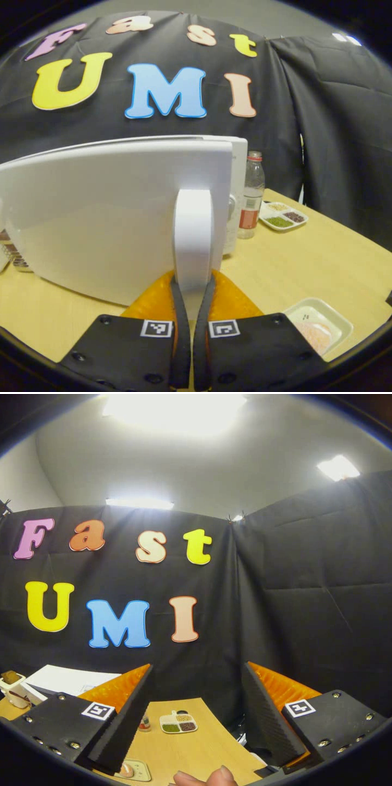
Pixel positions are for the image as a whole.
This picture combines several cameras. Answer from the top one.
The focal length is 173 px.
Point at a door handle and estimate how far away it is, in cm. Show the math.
Pixel: (193, 239)
Edges: (174, 253), (211, 253)
Apparent span = 211 - 174 = 37 px
True span ~ 2.0 cm
Depth = focal length * true span / apparent span = 173 * 2.0 / 37 = 9.4 cm
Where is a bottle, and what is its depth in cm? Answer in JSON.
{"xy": [251, 196], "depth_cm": 35.8}
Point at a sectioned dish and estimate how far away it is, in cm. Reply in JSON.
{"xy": [283, 215], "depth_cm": 48.3}
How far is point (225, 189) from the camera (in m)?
0.110
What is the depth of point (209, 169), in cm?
10.4
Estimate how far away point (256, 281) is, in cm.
27.9
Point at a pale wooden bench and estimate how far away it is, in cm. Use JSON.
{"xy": [322, 261], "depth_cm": 29.6}
